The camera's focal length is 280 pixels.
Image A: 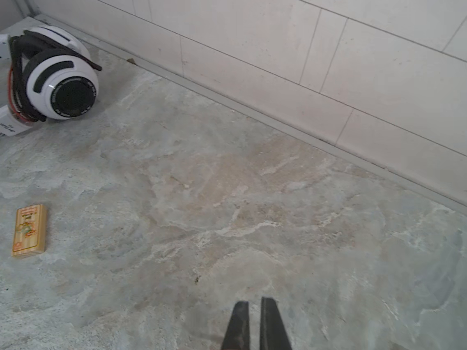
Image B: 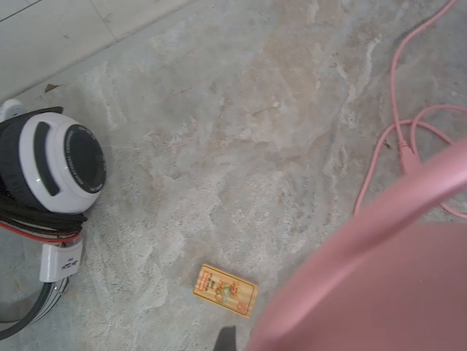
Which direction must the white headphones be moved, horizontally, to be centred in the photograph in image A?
right

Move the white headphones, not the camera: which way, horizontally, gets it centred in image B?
right

